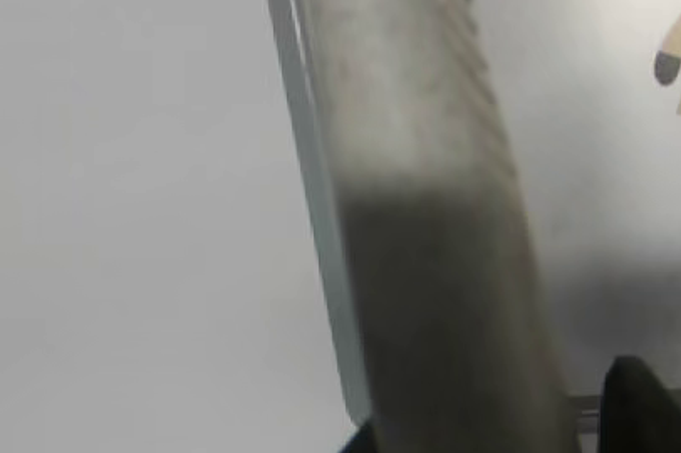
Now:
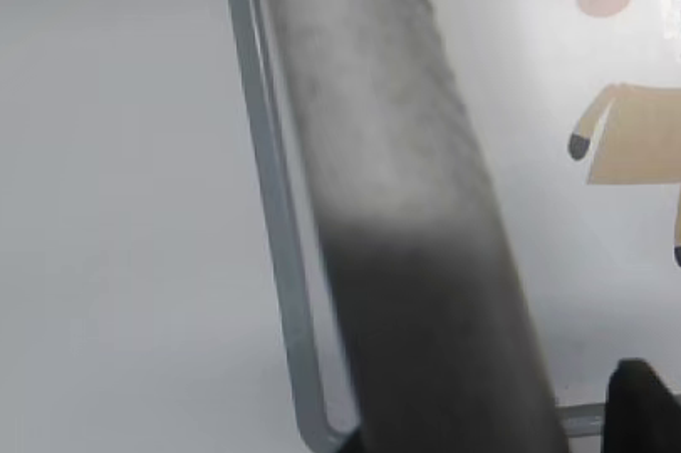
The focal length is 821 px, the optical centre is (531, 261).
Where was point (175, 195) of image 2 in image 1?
[204, 143]
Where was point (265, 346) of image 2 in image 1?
[308, 314]
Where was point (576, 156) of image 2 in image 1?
[663, 81]
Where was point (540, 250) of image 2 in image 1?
[620, 201]
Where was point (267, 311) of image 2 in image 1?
[308, 274]
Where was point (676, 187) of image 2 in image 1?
out of view
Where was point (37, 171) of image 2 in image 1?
[62, 120]
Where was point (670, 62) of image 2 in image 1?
out of view
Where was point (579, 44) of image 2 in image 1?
out of view
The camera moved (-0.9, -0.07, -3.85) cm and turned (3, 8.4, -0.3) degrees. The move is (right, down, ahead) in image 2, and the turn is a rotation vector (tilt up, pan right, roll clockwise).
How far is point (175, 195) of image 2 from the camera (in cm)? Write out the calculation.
In image 1: (204, 143)
Lens distortion: small
Without the rotation = (204, 143) rotated by (-3, -8.4, 0.3) degrees = (58, 177)
Disparity in x = 58 - 175 = -117 px
Pixels from centre = 58 - 531 = -473 px
Depth = (focal length * move right - pixels from centre * move ahead) / disparity = (821 * (-0.9) - (-473) * (-3.85)) / (-117) = (-738.9 - 1821.05) / (-117) = -2559.95 / (-117) = 21.9 cm
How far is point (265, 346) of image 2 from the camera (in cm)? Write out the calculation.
In image 1: (308, 314)
Lens distortion: small
Without the rotation = (308, 314) rotated by (-3, -8.4, 0.3) degrees = (170, 360)
Disparity in x = 170 - 265 = -95 px
Pixels from centre = 170 - 531 = -361 px
Depth = (focal length * move right - pixels from centre * move ahead) / disparity = (821 * (-0.9) - (-361) * (-3.85)) / (-95) = (-738.9 - 1389.85) / (-95) = -2128.75 / (-95) = 22.4 cm
